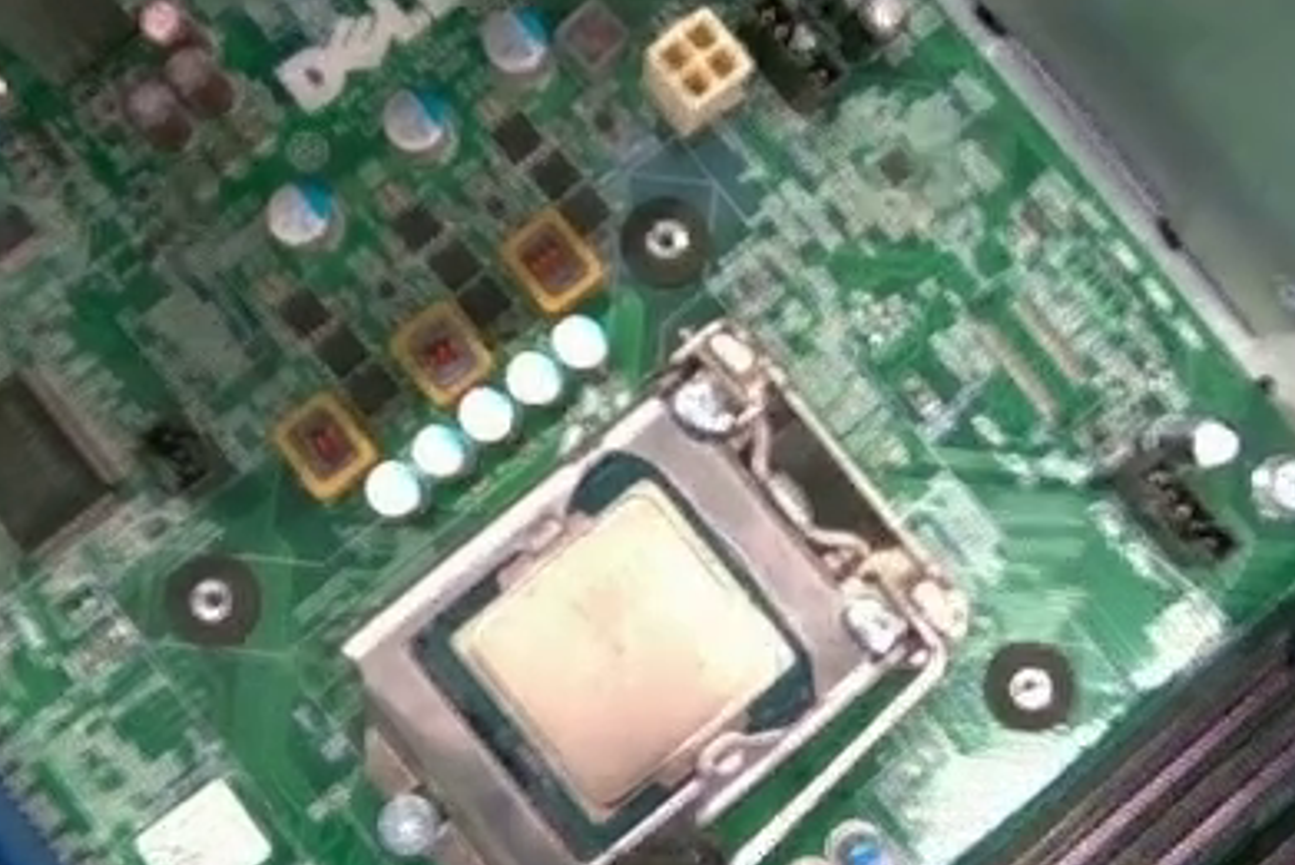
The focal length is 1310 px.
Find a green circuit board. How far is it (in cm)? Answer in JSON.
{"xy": [962, 309], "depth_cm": 17.6}
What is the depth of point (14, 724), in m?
0.17
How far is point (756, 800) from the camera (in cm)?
16.6
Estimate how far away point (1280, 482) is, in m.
0.17
